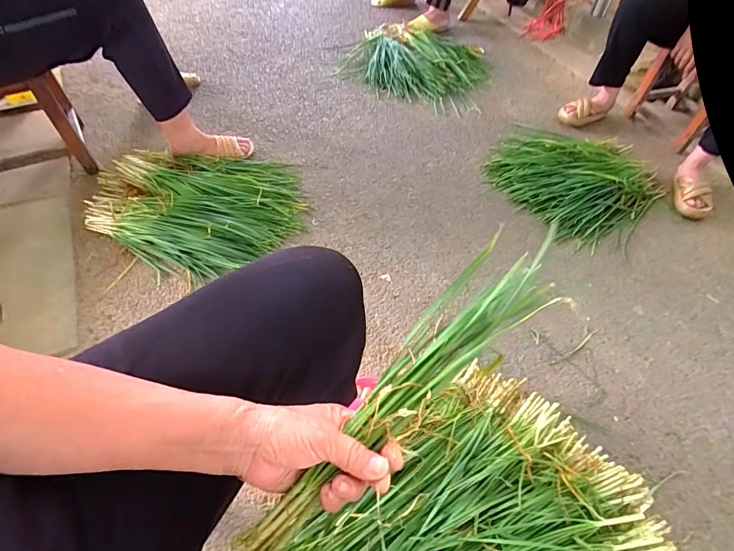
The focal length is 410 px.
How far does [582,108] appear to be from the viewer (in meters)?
1.617

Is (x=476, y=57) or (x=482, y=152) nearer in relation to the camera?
(x=482, y=152)

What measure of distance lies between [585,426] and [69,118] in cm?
141.8

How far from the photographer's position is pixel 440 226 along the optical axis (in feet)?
4.131

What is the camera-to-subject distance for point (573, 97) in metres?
1.953

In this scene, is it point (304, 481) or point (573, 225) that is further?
point (573, 225)

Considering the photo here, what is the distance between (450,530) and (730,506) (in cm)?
61.4

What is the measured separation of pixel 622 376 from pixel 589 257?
0.382 metres

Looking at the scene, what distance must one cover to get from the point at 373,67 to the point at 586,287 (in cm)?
207.9

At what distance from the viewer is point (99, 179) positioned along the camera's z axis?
1.219 m

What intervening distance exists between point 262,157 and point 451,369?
149.8cm

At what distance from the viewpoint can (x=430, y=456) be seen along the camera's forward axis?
26.40 inches

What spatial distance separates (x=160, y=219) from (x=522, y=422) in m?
0.998

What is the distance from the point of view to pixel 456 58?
7.462 ft

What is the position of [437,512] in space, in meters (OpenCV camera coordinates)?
(0.107, 0.360, 0.618)

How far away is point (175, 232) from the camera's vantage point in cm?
107.5

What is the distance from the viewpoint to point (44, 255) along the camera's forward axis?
102.2 cm

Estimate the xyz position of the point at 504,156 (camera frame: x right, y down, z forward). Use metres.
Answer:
(0.518, -0.448, 1.525)

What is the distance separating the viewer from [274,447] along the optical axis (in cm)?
30.3

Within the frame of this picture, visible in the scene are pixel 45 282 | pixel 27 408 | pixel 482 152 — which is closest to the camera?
pixel 27 408

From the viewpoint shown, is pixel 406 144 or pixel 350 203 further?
pixel 406 144

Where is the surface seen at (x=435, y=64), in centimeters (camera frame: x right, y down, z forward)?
(37.8, -116.1, 223.7)

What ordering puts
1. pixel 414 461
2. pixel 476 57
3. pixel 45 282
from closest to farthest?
pixel 414 461 < pixel 45 282 < pixel 476 57
